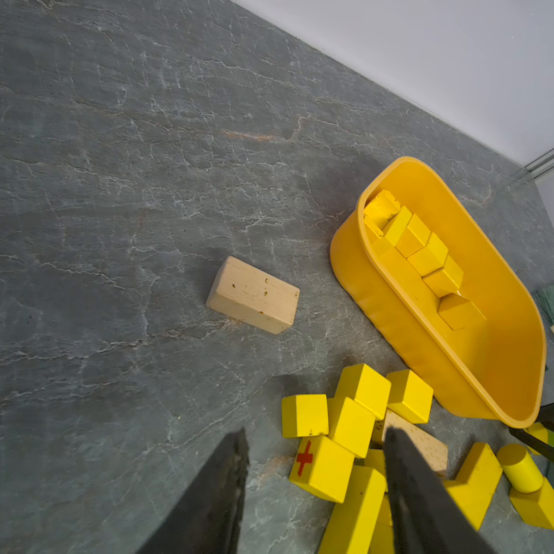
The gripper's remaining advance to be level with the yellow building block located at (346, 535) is 4.4 cm.
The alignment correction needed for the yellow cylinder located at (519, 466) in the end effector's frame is 20.5 cm right and 20.7 cm down.
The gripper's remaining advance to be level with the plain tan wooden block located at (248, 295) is 12.5 cm.
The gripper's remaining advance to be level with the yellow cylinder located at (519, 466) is 12.8 cm.
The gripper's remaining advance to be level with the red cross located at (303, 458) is 7.4 cm.
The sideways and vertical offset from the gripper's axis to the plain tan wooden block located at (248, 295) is 4.2 cm left and 2.3 cm down.
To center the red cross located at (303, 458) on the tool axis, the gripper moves 0.4 cm left and 11.4 cm down.
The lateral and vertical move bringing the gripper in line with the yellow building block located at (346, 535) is 2.4 cm right and 14.3 cm down.
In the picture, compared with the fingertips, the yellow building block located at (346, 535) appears lower.
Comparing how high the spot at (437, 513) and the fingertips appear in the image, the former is lower.
